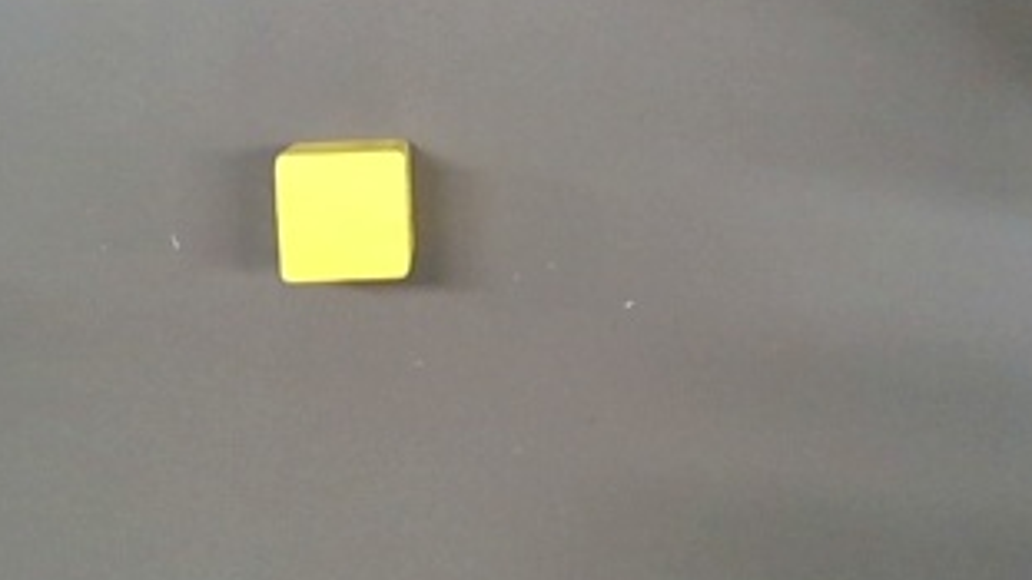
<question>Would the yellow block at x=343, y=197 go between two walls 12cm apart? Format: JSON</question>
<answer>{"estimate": true}</answer>
